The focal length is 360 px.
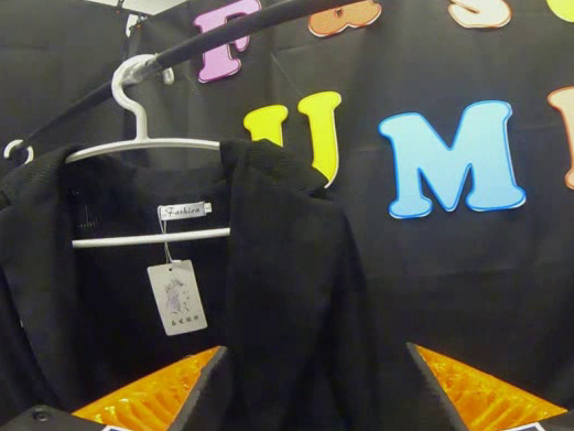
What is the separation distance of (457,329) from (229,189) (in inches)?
29.51

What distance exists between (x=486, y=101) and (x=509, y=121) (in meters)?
0.082

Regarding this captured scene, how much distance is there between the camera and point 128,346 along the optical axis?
1.176 feet

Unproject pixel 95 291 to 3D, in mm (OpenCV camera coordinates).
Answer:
(-209, 94, 332)

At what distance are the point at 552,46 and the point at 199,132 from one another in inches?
43.91

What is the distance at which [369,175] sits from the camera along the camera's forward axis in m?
0.869

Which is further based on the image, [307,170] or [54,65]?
[54,65]

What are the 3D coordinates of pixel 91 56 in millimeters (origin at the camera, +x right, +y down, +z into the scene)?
(-819, -717, 1138)

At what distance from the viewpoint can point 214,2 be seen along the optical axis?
109.3cm

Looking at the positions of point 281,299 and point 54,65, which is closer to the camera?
point 281,299

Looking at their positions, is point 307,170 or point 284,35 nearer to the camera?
point 307,170

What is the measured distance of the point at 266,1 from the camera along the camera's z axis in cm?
100.9

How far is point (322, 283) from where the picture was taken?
0.339 meters

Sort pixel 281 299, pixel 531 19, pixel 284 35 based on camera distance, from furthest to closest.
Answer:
1. pixel 284 35
2. pixel 531 19
3. pixel 281 299

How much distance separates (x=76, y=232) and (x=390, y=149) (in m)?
0.743

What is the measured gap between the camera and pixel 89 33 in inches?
43.95

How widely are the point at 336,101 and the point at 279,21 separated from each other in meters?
0.712

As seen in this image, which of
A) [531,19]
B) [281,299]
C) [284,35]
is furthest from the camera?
[284,35]

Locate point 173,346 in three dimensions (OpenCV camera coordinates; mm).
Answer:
(-140, 179, 383)

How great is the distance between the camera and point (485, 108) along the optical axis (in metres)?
0.733

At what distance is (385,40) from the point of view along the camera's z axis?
2.765ft

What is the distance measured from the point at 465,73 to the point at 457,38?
0.128m

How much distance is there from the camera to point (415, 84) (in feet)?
2.661
